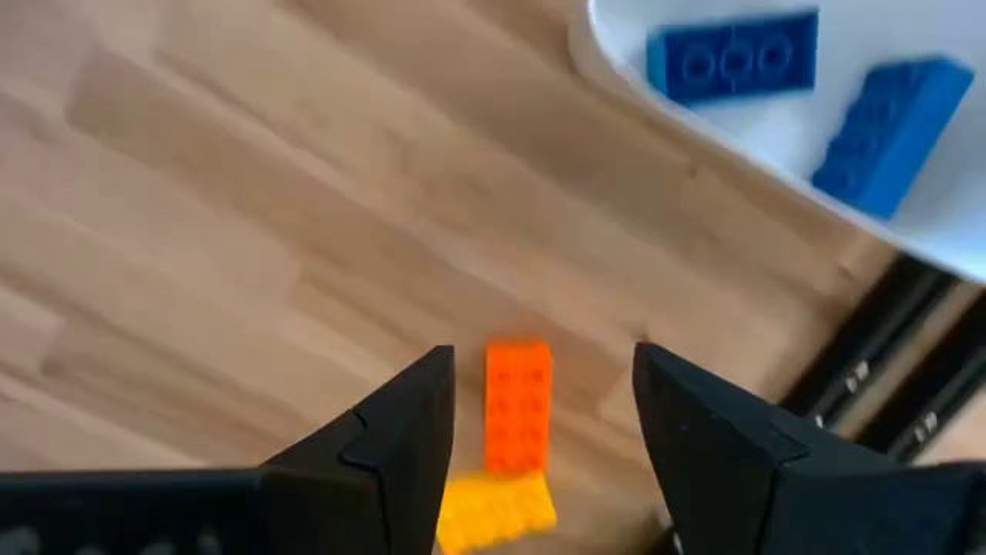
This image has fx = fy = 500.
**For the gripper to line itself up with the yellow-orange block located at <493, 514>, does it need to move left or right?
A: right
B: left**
B

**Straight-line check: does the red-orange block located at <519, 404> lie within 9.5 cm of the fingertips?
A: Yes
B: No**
B

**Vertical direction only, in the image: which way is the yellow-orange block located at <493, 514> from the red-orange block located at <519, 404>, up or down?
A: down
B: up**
A

